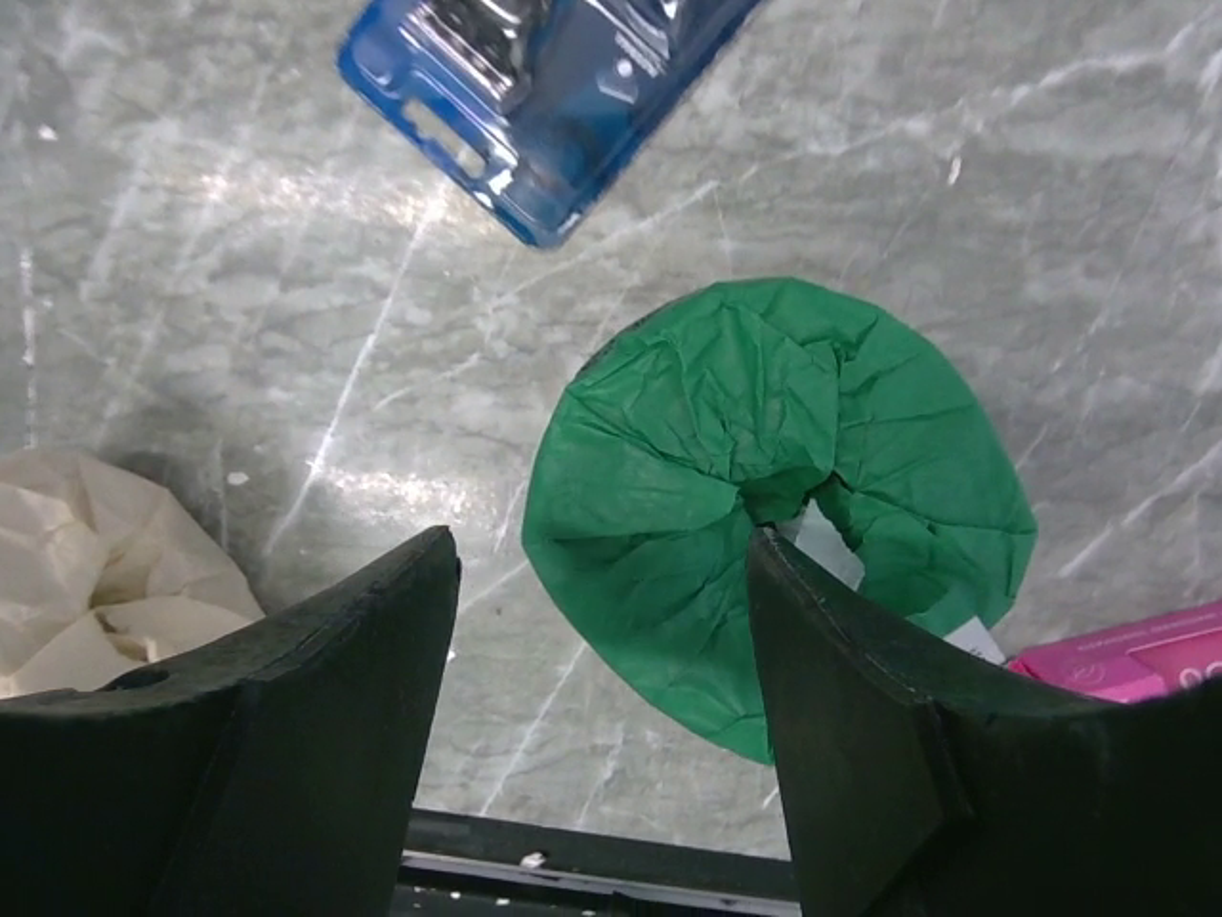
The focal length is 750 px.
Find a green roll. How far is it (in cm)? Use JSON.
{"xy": [757, 400], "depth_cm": 16.4}
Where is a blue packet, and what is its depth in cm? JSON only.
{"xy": [531, 100], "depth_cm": 25.8}
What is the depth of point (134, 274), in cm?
28.2
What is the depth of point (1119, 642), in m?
0.279
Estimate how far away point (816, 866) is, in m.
0.093
